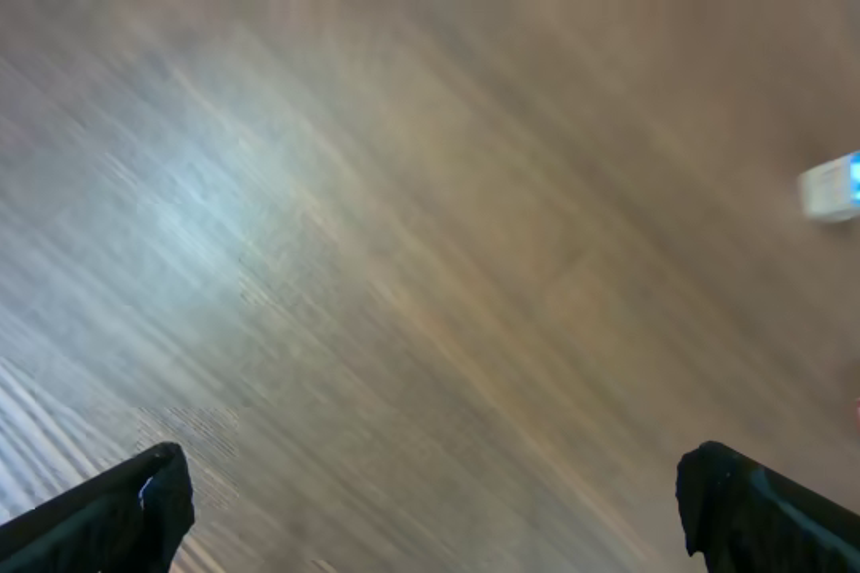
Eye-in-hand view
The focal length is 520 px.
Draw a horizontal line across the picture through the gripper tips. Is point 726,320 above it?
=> Yes.
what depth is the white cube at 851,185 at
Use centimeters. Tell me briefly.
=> Close to 30.6 cm.
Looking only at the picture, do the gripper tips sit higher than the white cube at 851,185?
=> No.
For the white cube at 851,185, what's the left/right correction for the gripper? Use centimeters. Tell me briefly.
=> 24.3 cm right, approximately.
